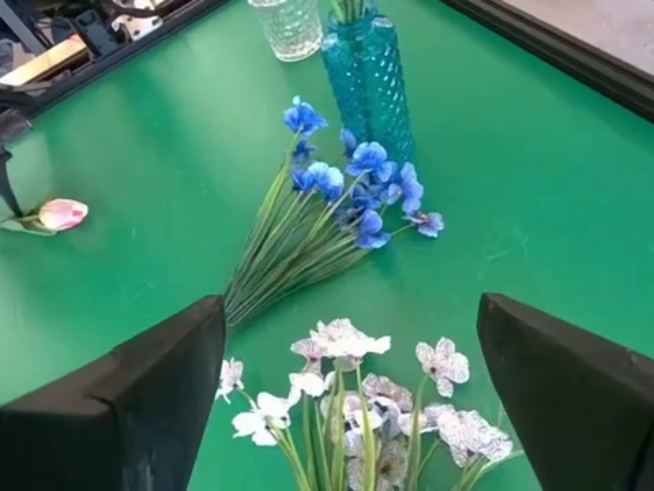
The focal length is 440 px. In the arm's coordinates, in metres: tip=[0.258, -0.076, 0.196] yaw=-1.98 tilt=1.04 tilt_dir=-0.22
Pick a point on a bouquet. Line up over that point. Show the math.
Bouquet: at (365, 424)
Where the gripper would land: (428, 465)
Gap right in the picture ≈ -0.031 m
Gap up in the picture ≈ 0.020 m
Picture right, in the arm's axes = (cos(yaw), sin(yaw)) = (cos(-1.98), sin(-1.98)) = (-0.398, -0.917)
Picture up, in the arm's axes = (-sin(yaw), cos(yaw)) = (0.917, -0.398)
Move = gap right × picture right + gap up × picture up = -0.031 × (-0.398, -0.917) + 0.020 × (0.917, -0.398) = (0.031, 0.020) m
Goal = tip + move = (0.258, -0.076) + (0.031, 0.020) = (0.289, -0.056) m
Length of the move = √(0.031² + 0.020²) = 0.037 m
Lined up before the move (within 0.02 m)? 0.037 ≥ 0.02, so no
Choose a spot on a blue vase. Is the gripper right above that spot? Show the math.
Blue vase: at (359, 45)
Where the gripper would land: (428, 465)
Gap right in the picture ≈ 0.005 m (as if seen from straight overhead; perspective puts the point's pixel left of the landing spot)
Gap up in the picture ≈ 0.231 m
Picture right, in the arm's axes = (cos(yaw), sin(yaw)) = (cos(-1.98), sin(-1.98)) = (-0.398, -0.917)
Picture up, in the arm's axes = (-sin(yaw), cos(yaw)) = (0.917, -0.398)
Move = gap right × picture right + gap up × picture up = 0.005 × (-0.398, -0.917) + 0.231 × (0.917, -0.398) = (0.210, -0.097) m
Goal = tip + move = (0.258, -0.076) + (0.210, -0.097) = (0.468, -0.173) m
Length of the move = √(0.210² + (-0.097)²) = 0.231 m
Lined up (within 0.02 m)? 0.231 ≥ 0.02, so no
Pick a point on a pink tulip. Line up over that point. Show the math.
Pink tulip: at (63, 213)
Where the gripper would land: (428, 465)
Gap right in the picture ≈ -0.334 m
Gap up in the picture ≈ 0.254 m
Picture right, in the arm's axes = (cos(yaw), sin(yaw)) = (cos(-1.98), sin(-1.98)) = (-0.398, -0.917)
Picture up, in the arm's axes = (-sin(yaw), cos(yaw)) = (0.917, -0.398)
Move = gap right × picture right + gap up × picture up = -0.334 × (-0.398, -0.917) + 0.254 × (0.917, -0.398) = (0.366, 0.205) m
Goal = tip + move = (0.258, -0.076) + (0.366, 0.205) = (0.624, 0.129) m
Length of the move = √(0.366² + 0.205²) = 0.420 m
Lined up before the move (within 0.02 m)? 0.420 ≥ 0.02, so no
